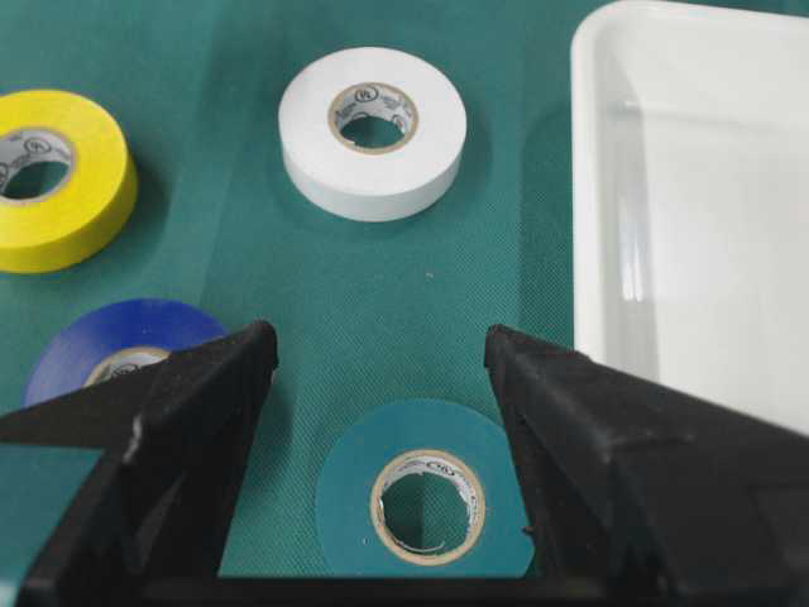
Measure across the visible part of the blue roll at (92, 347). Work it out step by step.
Real span ≈ 5.7 cm
Edges: (34, 368), (199, 310)
Apparent span = sqrt((199 - 34)^2 + (368 - 310)^2) = 175 px
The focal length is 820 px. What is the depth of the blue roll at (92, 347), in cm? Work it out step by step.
Depth = focal length * real span / apparent span = 820 * 5.7 / 175 = 26.7 cm
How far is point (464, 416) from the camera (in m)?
0.28
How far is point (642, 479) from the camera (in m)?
0.08
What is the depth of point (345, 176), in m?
0.32
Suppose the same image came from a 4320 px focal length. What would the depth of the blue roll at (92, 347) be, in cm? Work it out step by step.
Depth = focal length * real span / apparent span = 4320 * 5.7 / 175 = 140.7 cm
